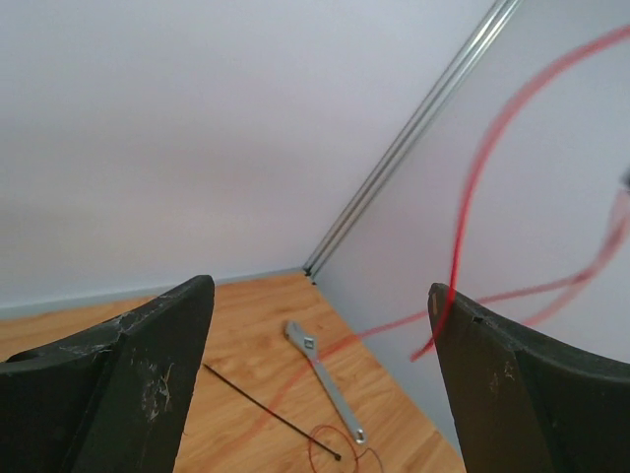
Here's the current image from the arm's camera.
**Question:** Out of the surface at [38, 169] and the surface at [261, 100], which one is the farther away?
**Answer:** The surface at [261, 100].

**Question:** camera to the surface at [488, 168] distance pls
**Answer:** 76.0 cm.

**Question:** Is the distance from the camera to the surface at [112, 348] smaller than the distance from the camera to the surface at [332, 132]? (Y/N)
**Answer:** Y.

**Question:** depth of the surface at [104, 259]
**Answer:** 53.5 cm.

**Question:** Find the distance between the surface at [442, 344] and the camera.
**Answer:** 13.2 cm.

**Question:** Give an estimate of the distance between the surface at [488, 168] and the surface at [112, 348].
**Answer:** 79.4 cm.

